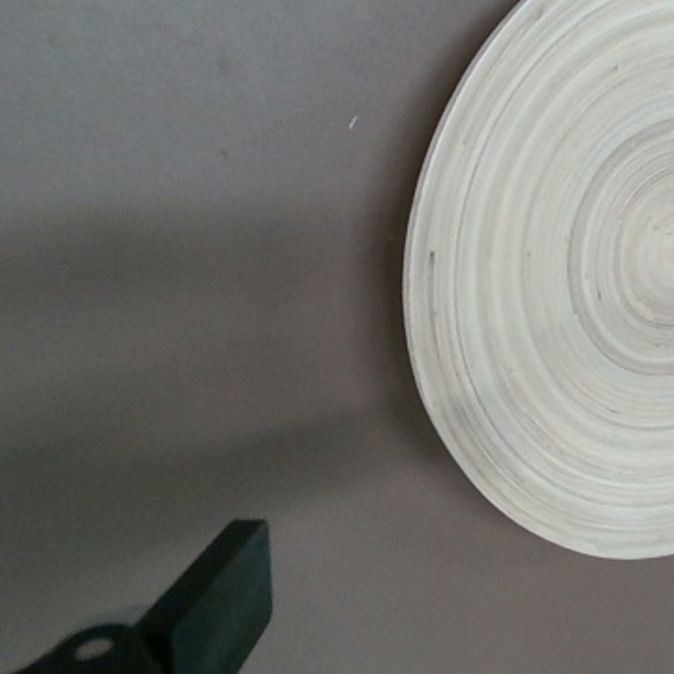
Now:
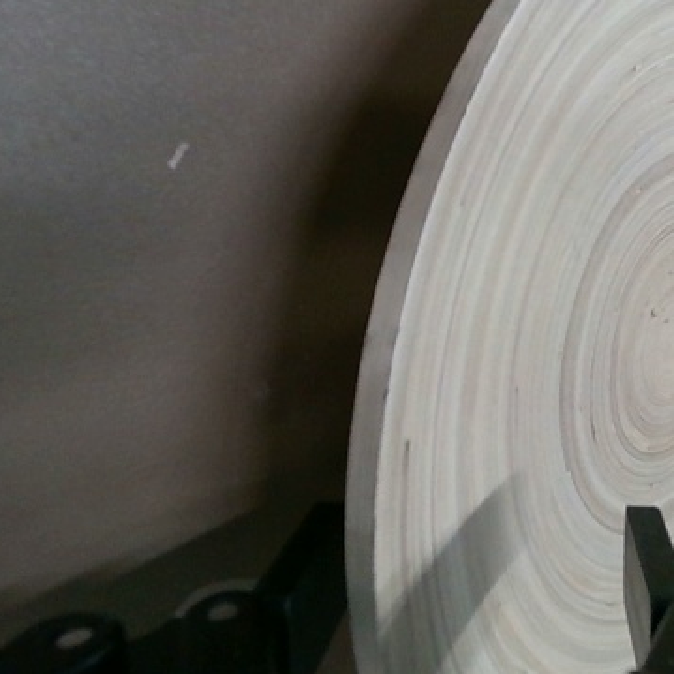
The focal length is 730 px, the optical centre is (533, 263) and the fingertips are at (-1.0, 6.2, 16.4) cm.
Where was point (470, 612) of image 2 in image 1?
[493, 384]
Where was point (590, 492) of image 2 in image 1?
[596, 333]
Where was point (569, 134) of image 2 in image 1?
[560, 108]
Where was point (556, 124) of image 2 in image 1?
[545, 103]
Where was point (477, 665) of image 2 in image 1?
[505, 419]
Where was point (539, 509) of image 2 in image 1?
[550, 332]
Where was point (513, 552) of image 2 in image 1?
[526, 352]
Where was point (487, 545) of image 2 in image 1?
[504, 342]
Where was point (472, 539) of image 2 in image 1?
[491, 335]
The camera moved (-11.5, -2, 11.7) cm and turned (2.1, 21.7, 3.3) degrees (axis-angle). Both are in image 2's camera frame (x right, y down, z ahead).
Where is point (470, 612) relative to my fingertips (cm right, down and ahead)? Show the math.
Match in image 1: (493, 384)
Lens distortion: small
Without the rotation = (493, 384) rotated by (-2.1, -21.7, -3.3) degrees = (203, 436)
Shift in x = 203 - 470 = -267 px
Pixels from centre = 203 - 533 = -330 px
Depth = (focal length * move right - pixels from centre * move ahead) / shift = (730 * (-11.5) - (-330) * 11.7) / (-267) = (-8395 - (-3861)) / (-267) = -4534 / (-267) = 17.0 cm
Right of the camera = (x - centre x) * depth / focal length = (470 - 533) * 17.0 / 730 = -1.5 cm
Down from the camera = (y - centre y) * depth / focal length = (612 - 263) * 17.0 / 730 = 8.1 cm
Offset = (right, down, depth) - fingertips = (-1.5, 8.1, 17.0) - (-1.0, 6.2, 16.4) = (-0.5, 1.9, 0.6) cm
Is that point where the fingertips would close? no
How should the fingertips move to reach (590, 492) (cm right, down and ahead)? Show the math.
Match in image 1: (596, 333)
Lens distortion: small
Without the rotation = (596, 333) rotated by (-2.1, -21.7, -3.3) degrees = (318, 368)
Shift in x = 318 - 590 = -272 px
Pixels from centre = 318 - 533 = -215 px
Depth = (focal length * move right - pixels from centre * move ahead) / shift = (730 * (-11.5) - (-215) * 11.7) / (-272) = (-8395 - (-2515.5)) / (-272) = -5879.5 / (-272) = 21.6 cm
Right of the camera = (x - centre x) * depth / focal length = (590 - 533) * 21.6 / 730 = 1.7 cm
Down from the camera = (y - centre y) * depth / focal length = (492 - 263) * 21.6 / 730 = 6.8 cm
Offset = (right, down, depth) - fingertips = (1.7, 6.8, 21.6) - (-1.0, 6.2, 16.4) = (2.7, 0.6, 5.2) cm
Is that point where the fingertips would close? no
